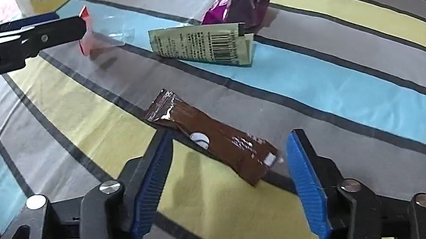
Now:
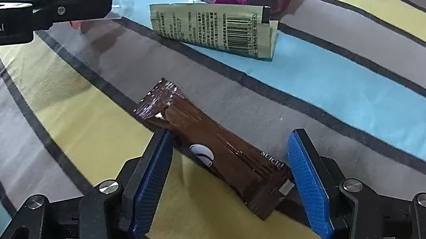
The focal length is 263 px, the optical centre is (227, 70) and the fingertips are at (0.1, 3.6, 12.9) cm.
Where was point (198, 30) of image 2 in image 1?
[189, 48]
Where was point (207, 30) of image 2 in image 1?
[196, 47]
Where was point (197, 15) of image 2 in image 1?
[187, 35]
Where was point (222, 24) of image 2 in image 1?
[208, 41]
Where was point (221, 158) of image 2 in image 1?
[215, 141]
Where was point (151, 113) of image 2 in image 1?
[157, 116]
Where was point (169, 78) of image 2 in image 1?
[169, 88]
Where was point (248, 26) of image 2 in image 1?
[229, 40]
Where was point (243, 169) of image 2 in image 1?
[233, 148]
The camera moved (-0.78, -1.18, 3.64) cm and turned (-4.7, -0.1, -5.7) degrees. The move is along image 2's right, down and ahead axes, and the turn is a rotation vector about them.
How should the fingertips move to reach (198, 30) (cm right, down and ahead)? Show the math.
Match in image 1: (189, 48)
Lens distortion: small
Without the rotation = (189, 48) rotated by (4.7, 0.1, 5.7) degrees = (193, 22)
Parallax in y = 22 - 30 = -8 px, too small to triangulate
Depth by eye ≈ 16.3 cm
Right of the camera = (x - centre x) × depth / focal length = (198 - 227) × 16.3 / 263 = -1.8 cm
Down from the camera = (y - centre y) × depth / focal length = (30 - 70) × 16.3 / 263 = -2.5 cm
From the fingertips = (right, down, depth) - fingertips = (-1.8, -2.5, 16.3) - (0.1, 3.6, 12.9) = (-1.9, -6.1, 3.4) cm
Is that point where the fingertips would close? no
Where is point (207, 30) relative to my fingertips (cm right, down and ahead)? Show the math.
Match in image 1: (196, 47)
Lens distortion: small
Without the rotation = (196, 47) rotated by (4.7, 0.1, 5.7) degrees = (200, 22)
Parallax in y = 22 - 30 = -8 px, too small to triangulate
Depth by eye ≈ 16.1 cm
Right of the camera = (x - centre x) × depth / focal length = (207 - 227) × 16.1 / 263 = -1.2 cm
Down from the camera = (y - centre y) × depth / focal length = (30 - 70) × 16.1 / 263 = -2.4 cm
From the fingertips = (right, down, depth) - fingertips = (-1.2, -2.4, 16.1) - (0.1, 3.6, 12.9) = (-1.3, -6.0, 3.2) cm
Is that point where the fingertips would close? no
